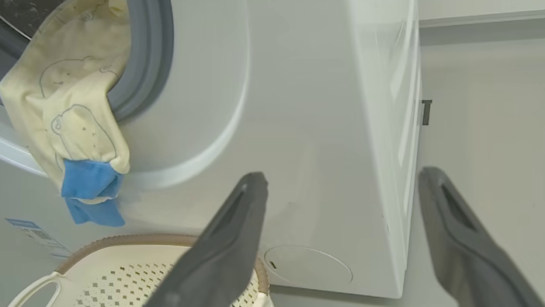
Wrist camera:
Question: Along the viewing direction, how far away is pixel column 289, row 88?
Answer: 27.6 centimetres from the camera.

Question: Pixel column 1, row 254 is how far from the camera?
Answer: Somewhere near 80.8 centimetres.

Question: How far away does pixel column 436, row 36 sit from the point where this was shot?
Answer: It's about 89.6 centimetres away.

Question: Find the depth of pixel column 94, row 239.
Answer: 59.9 centimetres.

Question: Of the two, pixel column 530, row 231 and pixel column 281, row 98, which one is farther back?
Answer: Pixel column 530, row 231 lies farther out.

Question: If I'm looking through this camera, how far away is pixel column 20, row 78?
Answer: Pixel column 20, row 78 sits about 43.5 centimetres away.

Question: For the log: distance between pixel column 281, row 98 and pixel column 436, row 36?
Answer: Just about 77.6 centimetres.

